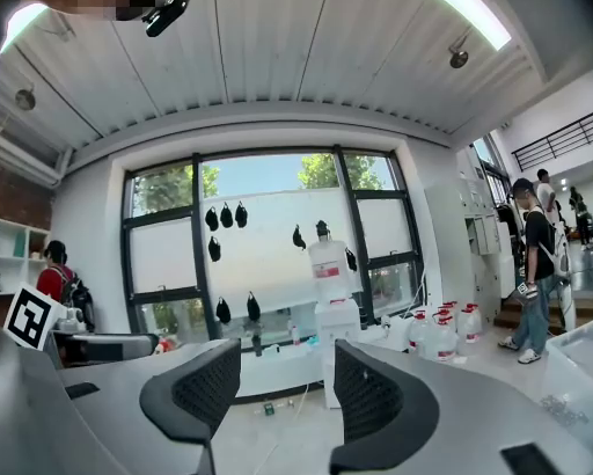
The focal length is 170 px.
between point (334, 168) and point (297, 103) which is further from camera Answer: Farther: point (334, 168)
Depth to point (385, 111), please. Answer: Estimated at 1.94 m.
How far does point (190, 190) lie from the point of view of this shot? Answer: It's roughly 1.72 m from the lens.
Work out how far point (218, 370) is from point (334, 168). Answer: 2.34 m or so.
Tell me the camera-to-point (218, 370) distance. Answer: Approximately 0.06 m.
